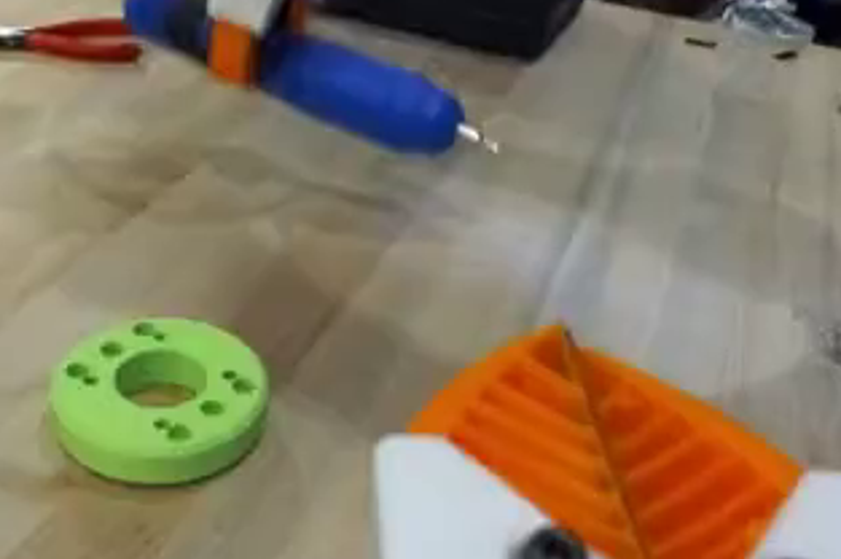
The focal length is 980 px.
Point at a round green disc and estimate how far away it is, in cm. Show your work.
Position in the image: (159, 385)
Edges: (49, 401), (264, 401)
Apparent span = 264 − 49 = 215 px
Physical span ≈ 8.5 cm
Depth = focal length × physical span ÷ apparent span = 980 × 8.5 ÷ 215 = 38.7 cm
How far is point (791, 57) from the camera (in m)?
0.835
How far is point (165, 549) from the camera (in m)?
0.355
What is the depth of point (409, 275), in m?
0.514
